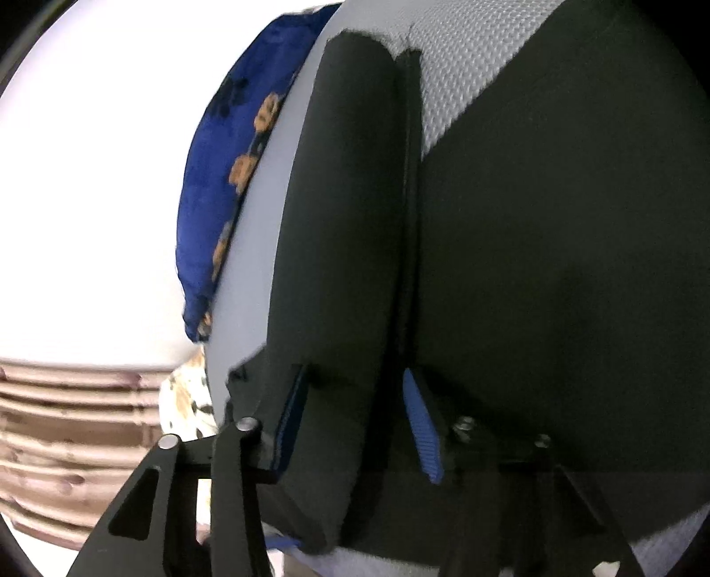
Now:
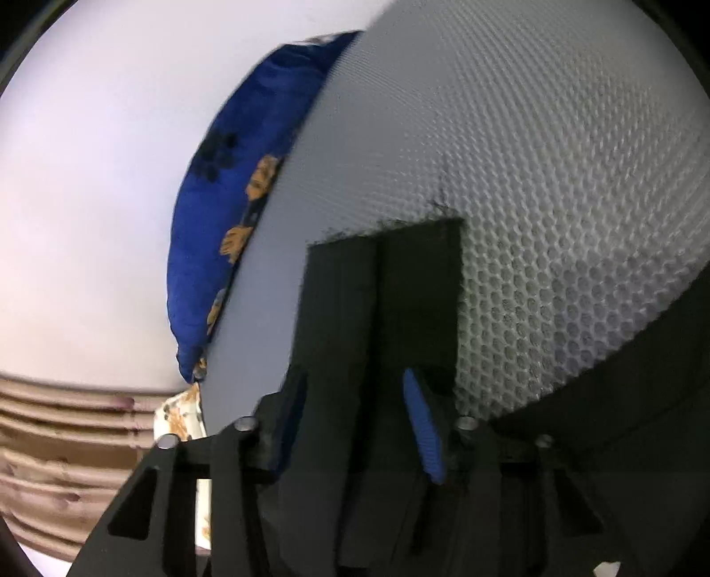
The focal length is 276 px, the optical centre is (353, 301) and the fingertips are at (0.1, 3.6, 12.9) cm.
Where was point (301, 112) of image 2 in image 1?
[299, 59]
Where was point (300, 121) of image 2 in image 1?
[298, 67]
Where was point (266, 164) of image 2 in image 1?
[270, 100]
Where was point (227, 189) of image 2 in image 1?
[238, 122]
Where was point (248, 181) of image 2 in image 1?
[256, 115]
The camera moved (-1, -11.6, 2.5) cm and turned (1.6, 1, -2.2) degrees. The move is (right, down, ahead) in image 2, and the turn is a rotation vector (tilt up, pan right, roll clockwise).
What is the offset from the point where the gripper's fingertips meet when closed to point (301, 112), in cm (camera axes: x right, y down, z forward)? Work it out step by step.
Same point in image 1: (299, 59)
Lens distortion: too large to triangulate
Depth ≈ 23.7 cm
Right of the camera ≈ -5.4 cm
Down from the camera ≈ -20.0 cm
Offset = (right, down, depth) − fingertips = (-5.4, -20.0, 23.7) − (0.1, 3.6, 12.9) = (-5.5, -23.6, 10.8) cm
Between the fingers? no
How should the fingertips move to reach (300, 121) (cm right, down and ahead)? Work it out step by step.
Same point in image 1: (298, 67)
Lens distortion: too large to triangulate
Depth ≈ 24.7 cm
Right of the camera ≈ -5.7 cm
Down from the camera ≈ -19.3 cm
Offset = (right, down, depth) − fingertips = (-5.7, -19.3, 24.7) − (0.1, 3.6, 12.9) = (-5.8, -22.9, 11.8) cm
Between the fingers? no
